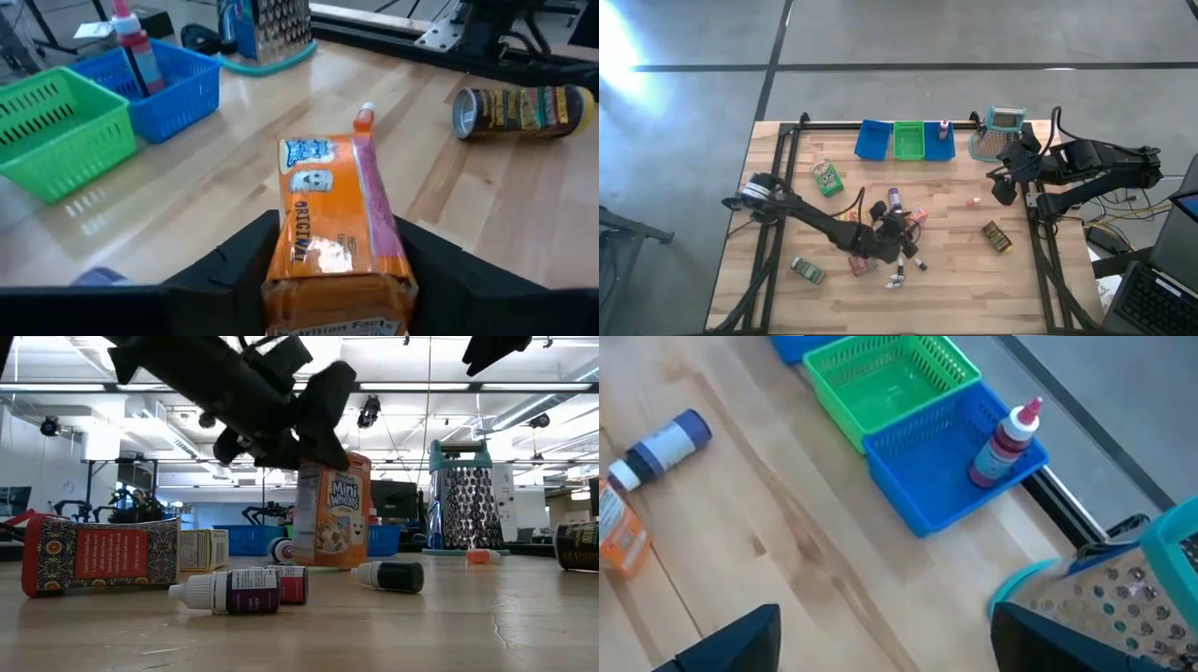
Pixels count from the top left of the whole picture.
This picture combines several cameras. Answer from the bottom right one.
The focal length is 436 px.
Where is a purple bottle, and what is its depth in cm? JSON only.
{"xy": [666, 445], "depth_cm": 39.8}
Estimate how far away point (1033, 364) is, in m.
1.72
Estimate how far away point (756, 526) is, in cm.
41.4
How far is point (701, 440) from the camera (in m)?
0.42
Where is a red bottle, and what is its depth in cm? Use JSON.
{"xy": [1006, 442], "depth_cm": 39.0}
